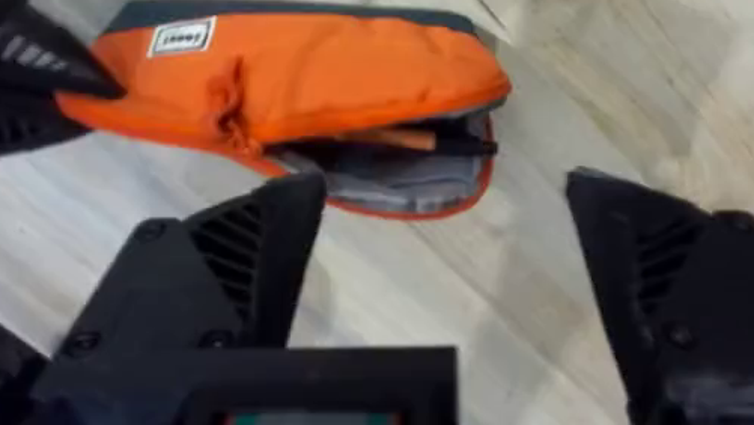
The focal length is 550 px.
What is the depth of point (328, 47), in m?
0.27
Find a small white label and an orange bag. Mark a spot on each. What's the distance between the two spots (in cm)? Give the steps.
Small white label: pixel (182, 38), depth ≈ 28.8 cm
Orange bag: pixel (349, 92), depth ≈ 25.0 cm
Difference in the image plane ≈ 9.9 cm
Depth difference = 28.8 - 25.0 = 3.8 cm
Straight-line distance = √(difference in the image plane² + depth difference²) = √(9.9² + 3.8²) = 10.6 cm
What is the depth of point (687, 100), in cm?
31.6
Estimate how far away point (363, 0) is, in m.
0.31
